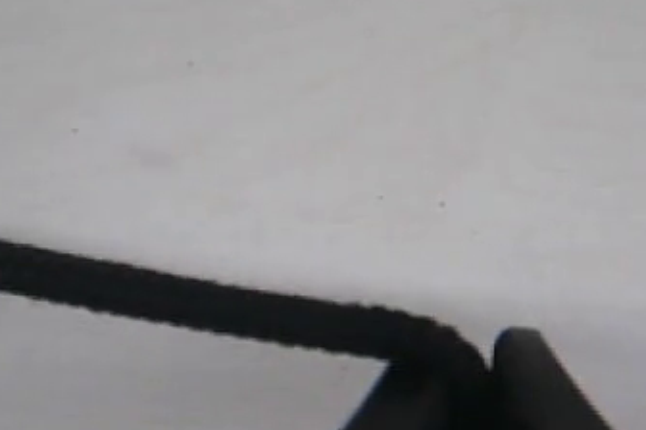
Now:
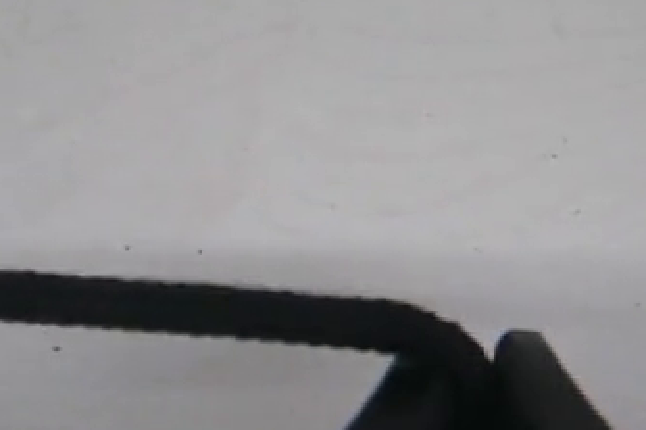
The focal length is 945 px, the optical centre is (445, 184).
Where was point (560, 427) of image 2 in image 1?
on the gripper
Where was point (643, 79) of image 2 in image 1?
out of view
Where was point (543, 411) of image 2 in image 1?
on the gripper
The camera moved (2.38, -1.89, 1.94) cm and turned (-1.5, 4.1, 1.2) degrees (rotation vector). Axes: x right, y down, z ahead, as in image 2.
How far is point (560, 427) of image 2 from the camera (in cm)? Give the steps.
Same point in image 1: it moves with the camera, so can't triangulate
Estimated depth ≈ 9.1 cm
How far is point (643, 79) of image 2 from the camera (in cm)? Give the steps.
Same point in image 1: out of view, so can't triangulate
Estimated depth ≈ 23.4 cm
